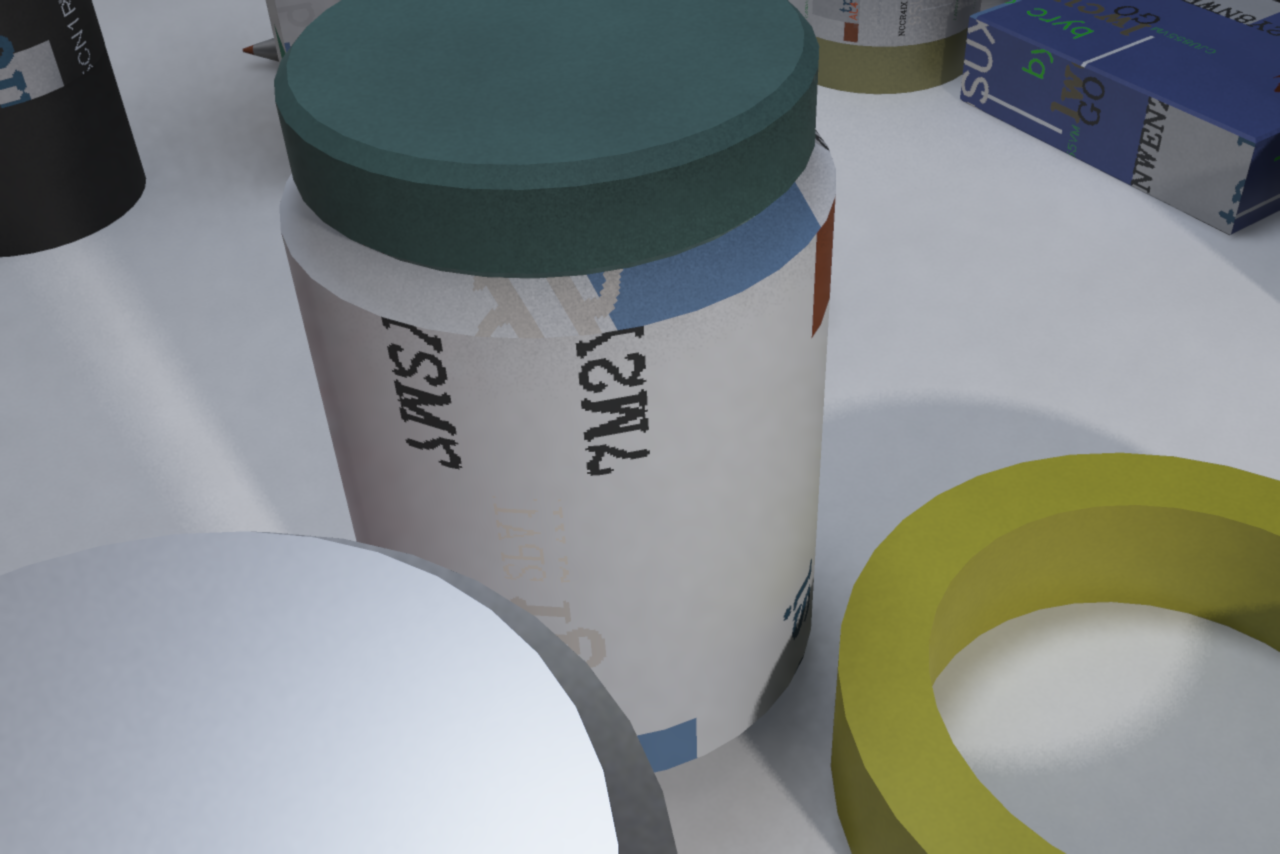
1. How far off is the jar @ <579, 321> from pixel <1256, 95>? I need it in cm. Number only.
24.9
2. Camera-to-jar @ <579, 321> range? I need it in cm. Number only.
16.0
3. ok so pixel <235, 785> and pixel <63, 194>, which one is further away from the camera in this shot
pixel <63, 194>
